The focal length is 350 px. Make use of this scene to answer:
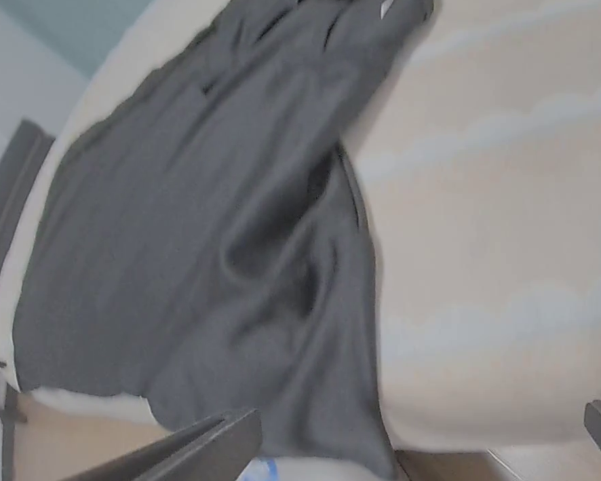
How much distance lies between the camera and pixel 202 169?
0.25 meters

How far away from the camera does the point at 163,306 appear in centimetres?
21.9

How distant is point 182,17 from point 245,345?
0.62 meters

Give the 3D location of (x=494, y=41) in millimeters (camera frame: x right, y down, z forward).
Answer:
(94, -106, 147)

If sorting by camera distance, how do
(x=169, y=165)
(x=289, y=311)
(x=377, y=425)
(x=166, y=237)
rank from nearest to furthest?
(x=377, y=425), (x=289, y=311), (x=166, y=237), (x=169, y=165)

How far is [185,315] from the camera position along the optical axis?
7.96 inches

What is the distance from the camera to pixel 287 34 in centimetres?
26.2

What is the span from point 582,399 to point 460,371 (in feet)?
0.15

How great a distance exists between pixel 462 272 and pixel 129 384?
0.765ft

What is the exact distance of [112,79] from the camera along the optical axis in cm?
71.0

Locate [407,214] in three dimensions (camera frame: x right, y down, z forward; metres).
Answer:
(0.043, -0.011, 0.140)

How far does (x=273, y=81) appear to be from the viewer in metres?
0.24

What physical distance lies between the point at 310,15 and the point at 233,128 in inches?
4.37

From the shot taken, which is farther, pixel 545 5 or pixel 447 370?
pixel 545 5

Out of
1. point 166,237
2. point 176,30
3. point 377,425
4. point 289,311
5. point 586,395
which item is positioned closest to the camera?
point 586,395

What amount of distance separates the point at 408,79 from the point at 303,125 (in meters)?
0.06

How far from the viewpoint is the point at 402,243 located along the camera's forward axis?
0.14 m

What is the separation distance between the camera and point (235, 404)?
16.5 cm

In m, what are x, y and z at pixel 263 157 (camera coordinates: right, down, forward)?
(-0.022, -0.047, 0.203)

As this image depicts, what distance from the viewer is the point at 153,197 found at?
283 mm

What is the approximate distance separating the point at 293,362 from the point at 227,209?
99 millimetres

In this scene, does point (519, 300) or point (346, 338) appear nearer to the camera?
point (519, 300)

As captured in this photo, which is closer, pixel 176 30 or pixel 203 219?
pixel 203 219
